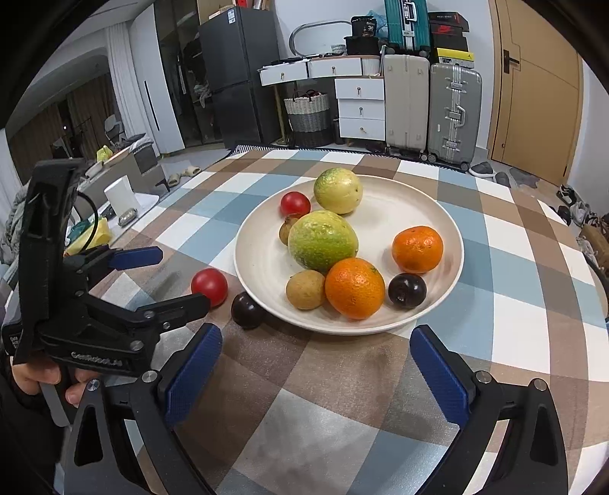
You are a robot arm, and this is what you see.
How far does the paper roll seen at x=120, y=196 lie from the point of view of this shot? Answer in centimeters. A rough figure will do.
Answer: 50
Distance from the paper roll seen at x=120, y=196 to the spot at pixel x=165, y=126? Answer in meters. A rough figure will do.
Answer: 2.64
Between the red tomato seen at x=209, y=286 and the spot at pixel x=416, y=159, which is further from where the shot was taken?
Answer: spot at pixel x=416, y=159
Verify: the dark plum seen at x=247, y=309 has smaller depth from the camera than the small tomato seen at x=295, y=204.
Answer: Yep.
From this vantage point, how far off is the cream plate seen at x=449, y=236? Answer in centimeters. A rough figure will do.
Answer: 18
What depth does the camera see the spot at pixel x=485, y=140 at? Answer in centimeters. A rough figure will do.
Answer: 137
